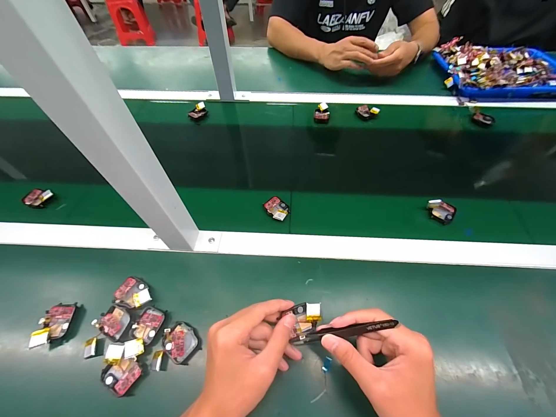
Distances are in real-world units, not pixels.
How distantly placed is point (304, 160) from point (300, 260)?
879 mm

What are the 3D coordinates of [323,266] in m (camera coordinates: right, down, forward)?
(0.072, 0.092, 0.372)

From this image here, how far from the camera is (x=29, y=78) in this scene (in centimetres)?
17.0

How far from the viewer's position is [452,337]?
1.039 ft

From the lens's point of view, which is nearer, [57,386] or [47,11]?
[47,11]

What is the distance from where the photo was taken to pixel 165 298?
0.347m

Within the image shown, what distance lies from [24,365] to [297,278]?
377 mm

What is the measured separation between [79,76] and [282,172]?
3.410 feet

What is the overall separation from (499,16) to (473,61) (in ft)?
1.348

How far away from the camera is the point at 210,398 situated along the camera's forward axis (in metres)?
0.232

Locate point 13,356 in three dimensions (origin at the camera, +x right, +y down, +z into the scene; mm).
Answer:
(-349, 196, 310)

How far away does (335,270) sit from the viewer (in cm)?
36.8

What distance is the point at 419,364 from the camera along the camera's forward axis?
0.223 meters

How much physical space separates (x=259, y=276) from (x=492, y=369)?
12.69 inches

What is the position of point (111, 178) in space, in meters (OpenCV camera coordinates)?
(-0.176, -0.031, 0.248)

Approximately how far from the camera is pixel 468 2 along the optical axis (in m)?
0.859

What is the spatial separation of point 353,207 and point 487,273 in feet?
1.829

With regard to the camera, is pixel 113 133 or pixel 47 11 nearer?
pixel 47 11

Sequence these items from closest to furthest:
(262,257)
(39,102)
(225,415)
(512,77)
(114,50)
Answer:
(39,102), (225,415), (262,257), (512,77), (114,50)

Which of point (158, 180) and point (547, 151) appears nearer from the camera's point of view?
point (158, 180)

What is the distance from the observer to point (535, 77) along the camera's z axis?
2.117ft

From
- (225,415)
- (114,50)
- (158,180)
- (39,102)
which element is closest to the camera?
(39,102)

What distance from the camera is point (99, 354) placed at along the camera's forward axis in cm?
30.9
